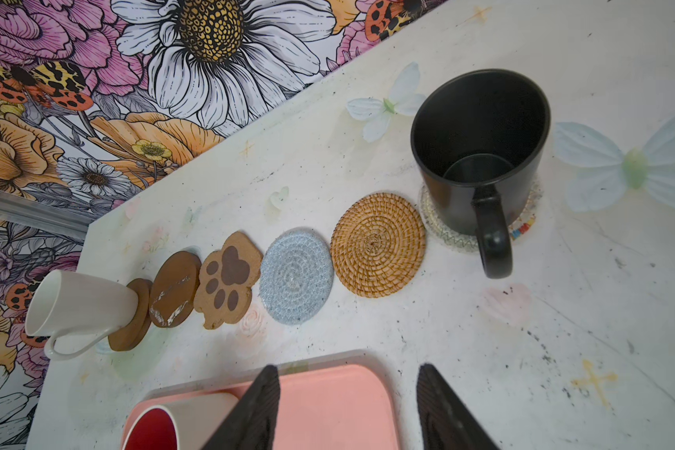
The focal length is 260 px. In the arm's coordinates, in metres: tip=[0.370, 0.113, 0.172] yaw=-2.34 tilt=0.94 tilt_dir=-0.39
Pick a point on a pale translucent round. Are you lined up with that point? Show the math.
Pale translucent round: at (453, 242)
Going straight down, the gripper lands at: (431, 356)
Gap right in the image ≈ 0.033 m
Gap up in the image ≈ 0.090 m
Image right, in the arm's axes = (cos(yaw), sin(yaw)) = (cos(-2.34), sin(-2.34)) = (-0.696, -0.718)
Image up, in the arm's axes = (-sin(yaw), cos(yaw)) = (0.718, -0.696)
Move = gap right · image right + gap up · image up = 0.033 · (-0.696, -0.718) + 0.090 · (0.718, -0.696) = (0.042, -0.086) m
Goal = tip + move = (0.370, 0.113) + (0.042, -0.086) = (0.412, 0.027) m
Distance to move = √(0.042² + (-0.086)²) = 0.096 m
Lined up (within 0.02 m)? 0.096 ≥ 0.02, so no
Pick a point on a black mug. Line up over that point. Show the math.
Black mug: at (479, 142)
Going straight down, the gripper lands at: (431, 356)
Gap right in the image ≈ 0.069 m
Gap up in the image ≈ 0.162 m
Image right, in the arm's axes = (cos(yaw), sin(yaw)) = (cos(-2.34), sin(-2.34)) = (-0.696, -0.718)
Image up, in the arm's axes = (-sin(yaw), cos(yaw)) = (0.718, -0.696)
Move = gap right · image right + gap up · image up = 0.069 · (-0.696, -0.718) + 0.162 · (0.718, -0.696) = (0.068, -0.162) m
Goal = tip + move = (0.370, 0.113) + (0.068, -0.162) = (0.438, -0.049) m
Distance to move = √(0.068² + (-0.162)²) = 0.176 m
Lined up already (within 0.02 m)? 0.176 ≥ 0.02, so no
